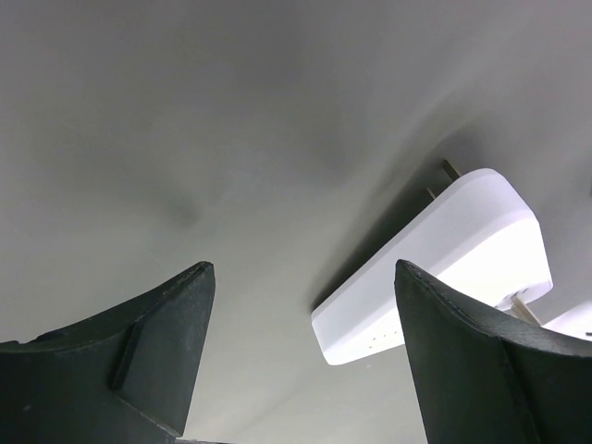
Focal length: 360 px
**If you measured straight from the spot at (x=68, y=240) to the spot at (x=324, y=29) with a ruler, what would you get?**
0.130 meters

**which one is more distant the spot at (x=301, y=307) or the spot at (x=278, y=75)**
the spot at (x=301, y=307)

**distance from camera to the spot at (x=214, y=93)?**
0.127 meters

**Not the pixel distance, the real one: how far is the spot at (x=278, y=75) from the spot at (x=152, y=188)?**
0.066 meters

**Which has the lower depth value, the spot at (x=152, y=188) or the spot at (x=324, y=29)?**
the spot at (x=324, y=29)

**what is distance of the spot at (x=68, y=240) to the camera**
0.148 meters

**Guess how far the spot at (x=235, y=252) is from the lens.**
0.178 meters

